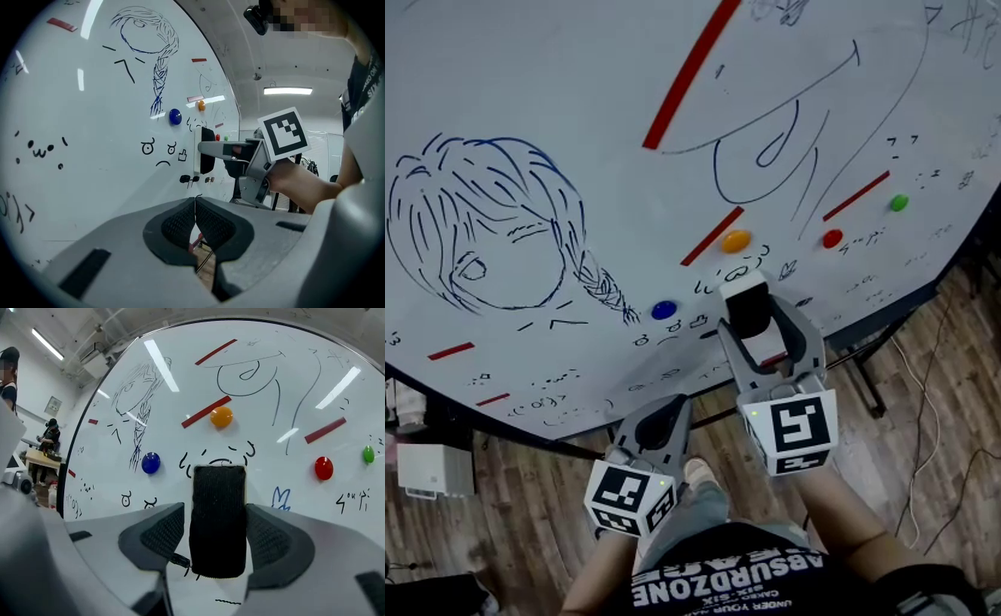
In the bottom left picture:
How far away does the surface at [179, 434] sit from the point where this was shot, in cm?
roughly 15.7 centimeters
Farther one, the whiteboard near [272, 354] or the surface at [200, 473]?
the whiteboard near [272, 354]
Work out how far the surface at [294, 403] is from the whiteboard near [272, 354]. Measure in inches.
roughly 5.2 inches
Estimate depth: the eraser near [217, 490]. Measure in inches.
roughly 3.5 inches
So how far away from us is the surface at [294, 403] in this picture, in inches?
roughly 4.4 inches
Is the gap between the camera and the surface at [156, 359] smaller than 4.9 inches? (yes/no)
no
